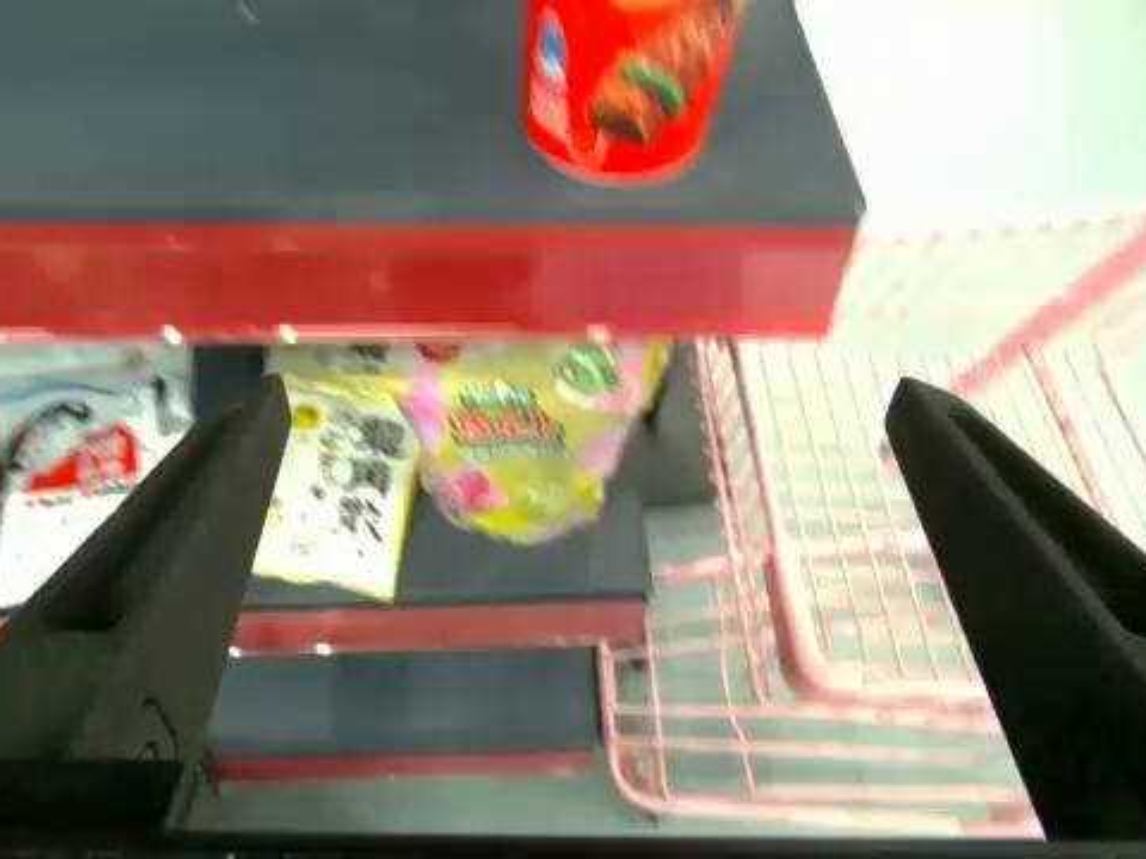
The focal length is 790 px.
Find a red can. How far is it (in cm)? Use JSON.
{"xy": [626, 56], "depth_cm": 22.2}
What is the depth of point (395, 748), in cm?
94.0
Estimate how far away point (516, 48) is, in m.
0.298
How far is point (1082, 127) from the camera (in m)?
1.958
